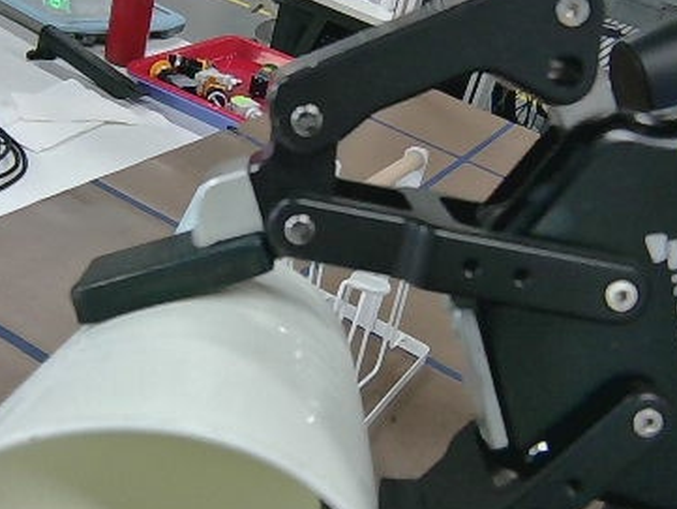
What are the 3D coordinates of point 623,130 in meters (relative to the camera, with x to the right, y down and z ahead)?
(0.050, -0.022, 0.152)

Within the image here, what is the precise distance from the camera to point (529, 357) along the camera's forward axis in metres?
0.161

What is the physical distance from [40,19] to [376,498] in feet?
4.467

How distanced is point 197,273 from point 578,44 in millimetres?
76

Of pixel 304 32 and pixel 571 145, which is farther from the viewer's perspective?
pixel 304 32

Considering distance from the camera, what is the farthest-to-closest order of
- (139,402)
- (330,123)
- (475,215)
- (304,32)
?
(304,32) → (475,215) → (330,123) → (139,402)

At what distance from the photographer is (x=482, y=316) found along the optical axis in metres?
0.158

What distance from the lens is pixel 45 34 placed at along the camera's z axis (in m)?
1.288

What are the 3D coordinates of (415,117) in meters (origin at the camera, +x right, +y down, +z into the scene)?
(0.114, -0.204, 1.290)

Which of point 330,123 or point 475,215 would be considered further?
point 475,215

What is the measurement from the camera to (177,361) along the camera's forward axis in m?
0.137

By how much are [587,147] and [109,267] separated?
0.289 ft

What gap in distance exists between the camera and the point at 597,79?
149mm

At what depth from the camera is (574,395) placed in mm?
164

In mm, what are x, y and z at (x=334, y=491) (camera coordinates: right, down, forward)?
(-1, 34, 126)

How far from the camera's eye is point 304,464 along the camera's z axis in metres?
0.124

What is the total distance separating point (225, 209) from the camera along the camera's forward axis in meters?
0.153

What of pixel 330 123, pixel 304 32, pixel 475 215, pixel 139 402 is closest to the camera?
pixel 139 402

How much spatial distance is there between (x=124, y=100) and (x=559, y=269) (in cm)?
116.6

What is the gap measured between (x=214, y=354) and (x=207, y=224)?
0.025 metres

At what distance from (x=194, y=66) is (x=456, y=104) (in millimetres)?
420

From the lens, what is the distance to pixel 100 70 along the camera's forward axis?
1.253 m
